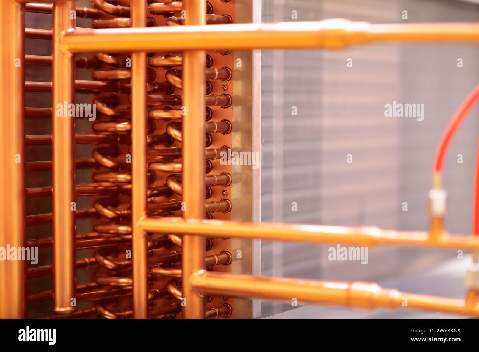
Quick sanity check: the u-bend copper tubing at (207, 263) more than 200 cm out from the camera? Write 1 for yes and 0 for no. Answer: 0
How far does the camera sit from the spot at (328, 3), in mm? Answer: The depth is 1011 mm.
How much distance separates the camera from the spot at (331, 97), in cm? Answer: The camera is 103.2 cm from the spot at (331, 97).
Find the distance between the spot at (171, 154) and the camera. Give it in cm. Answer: I'd say 82.4 cm.
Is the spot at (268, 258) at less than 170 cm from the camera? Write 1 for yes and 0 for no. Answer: 1
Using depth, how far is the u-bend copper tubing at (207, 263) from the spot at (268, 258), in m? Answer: Estimated: 0.092 m.
